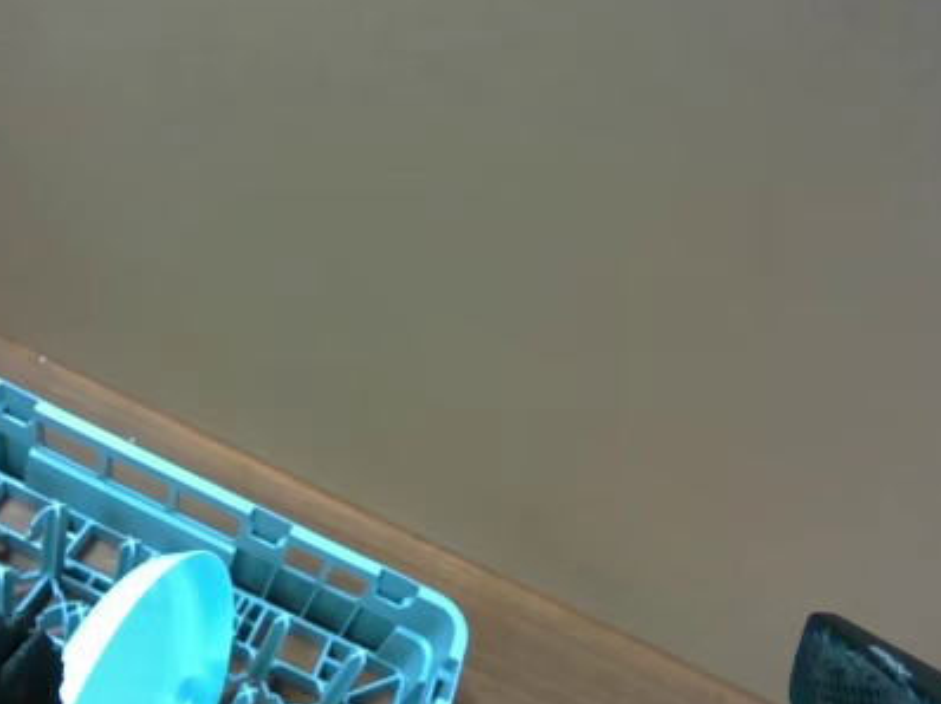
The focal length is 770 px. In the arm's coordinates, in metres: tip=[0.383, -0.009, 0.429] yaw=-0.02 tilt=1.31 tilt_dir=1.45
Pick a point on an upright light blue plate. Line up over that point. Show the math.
Upright light blue plate: pixel (143, 662)
Where the gripper would land: below the image
Error right in the image ≈ -0.034 m
Error up in the image ≈ 0.151 m
Image right, in the arm's axes = (cos(yaw), sin(yaw)) = (cos(-0.02), sin(-0.02)) = (1.000, -0.020)
Image up, in the arm's axes = (-sin(yaw), cos(yaw)) = (0.020, 1.000)
Move = error right × image right + error up × image up = -0.034 × (1.000, -0.020) + 0.151 × (0.020, 1.000) = (-0.031, 0.152) m
Target = tip + move = (0.383, -0.009) + (-0.031, 0.152) = (0.352, 0.143) m
Length of the move = √((-0.031)² + 0.152²) = 0.155 m
Lined up before moving (within 0.02 m)? 0.155 ≥ 0.02, so no
